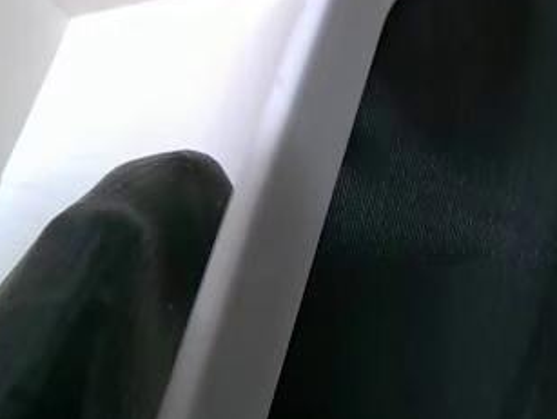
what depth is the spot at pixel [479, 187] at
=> 103 mm
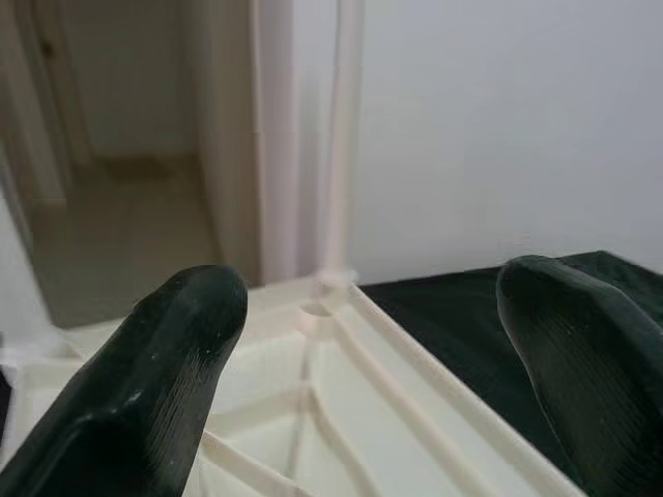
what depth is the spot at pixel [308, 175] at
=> 506 mm
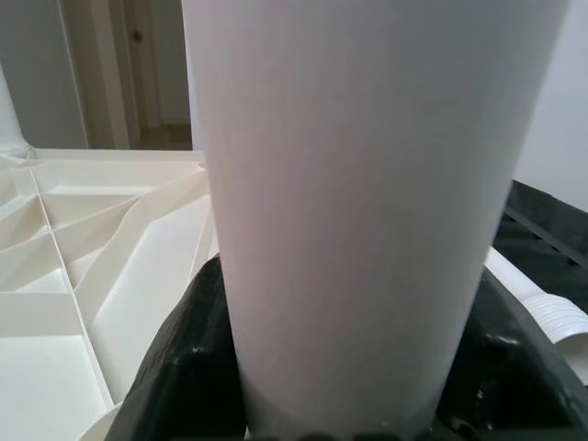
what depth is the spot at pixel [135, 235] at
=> 326 mm
